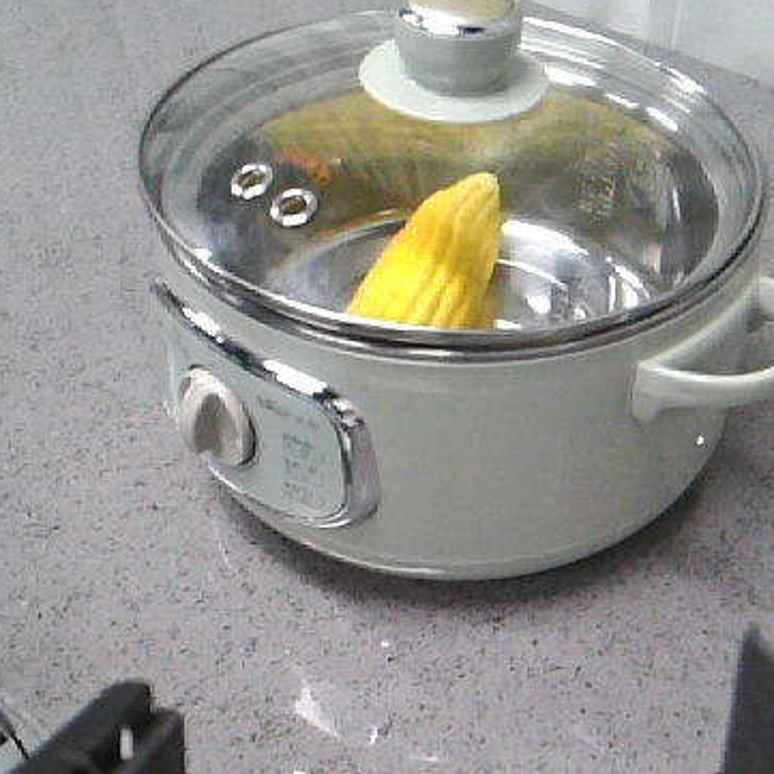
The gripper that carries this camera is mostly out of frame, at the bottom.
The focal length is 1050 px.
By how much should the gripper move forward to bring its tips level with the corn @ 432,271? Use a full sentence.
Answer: Depth-wise, along the approach, the corn @ 432,271 lies in front of the fingers by 33.8 cm.
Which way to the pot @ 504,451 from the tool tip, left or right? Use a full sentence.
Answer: In the photo, the pot @ 504,451 is found to the right of the gripper.
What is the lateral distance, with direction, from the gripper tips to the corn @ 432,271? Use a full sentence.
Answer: Seen from the wrist camera, the corn @ 432,271 is offset from the fingertips by 0.4 cm to the left.
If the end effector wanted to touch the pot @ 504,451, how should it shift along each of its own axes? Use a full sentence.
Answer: The TCP reaches the pot @ 504,451 after a tool-frame translation of 2.1 cm to the right, 5.3 cm down and 24.1 cm forward.
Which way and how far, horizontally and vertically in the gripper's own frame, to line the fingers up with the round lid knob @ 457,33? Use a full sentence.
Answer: In the gripper's own frame, pointing the fingers straight at the round lid knob @ 457,33 calls for a shift of 0.5 cm to the right and 8.0 cm up.
